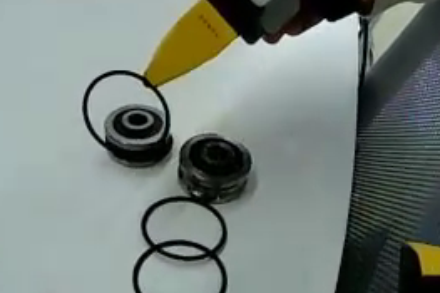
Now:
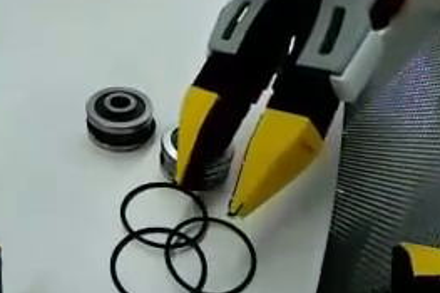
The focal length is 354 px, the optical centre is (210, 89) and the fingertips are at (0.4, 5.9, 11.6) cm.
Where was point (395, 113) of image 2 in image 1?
[409, 116]
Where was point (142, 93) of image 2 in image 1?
[158, 110]
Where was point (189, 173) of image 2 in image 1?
[207, 186]
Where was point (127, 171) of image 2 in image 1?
[146, 187]
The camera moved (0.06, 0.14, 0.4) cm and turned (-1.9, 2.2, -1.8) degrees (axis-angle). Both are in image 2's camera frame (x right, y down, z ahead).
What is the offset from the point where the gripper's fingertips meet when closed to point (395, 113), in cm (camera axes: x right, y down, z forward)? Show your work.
In image 1: (409, 116)
Lens distortion: too large to triangulate
Depth ≈ 26.8 cm
Right of the camera ≈ 15.5 cm
Down from the camera ≈ 1.9 cm
From the fingertips = (right, down, depth) − fingertips = (15.5, 1.9, 26.8) − (0.4, 5.9, 11.6) = (15.1, -4.0, 15.2) cm
Is that point where the fingertips would close? no
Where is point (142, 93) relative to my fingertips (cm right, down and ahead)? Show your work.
In image 1: (158, 110)
Lens distortion: small
Corrected for the turn = (158, 110) rotated by (1.9, -2.2, 1.8) degrees = (144, 96)
Shift in y = 96 − 93 = 3 px, too small to triangulate
Depth ≈ 22.4 cm
Right of the camera = (x − centre x) × depth / focal length = (142 − 210) × 22.4 / 354 = -4.3 cm
Down from the camera = (y − centre y) × depth / focal length = (93 − 89) × 22.4 / 354 = 0.3 cm
From the fingertips = (right, down, depth) − fingertips = (-4.3, 0.3, 22.4) − (0.4, 5.9, 11.6) = (-4.7, -5.6, 10.8) cm
Is that point where the fingertips would close? no
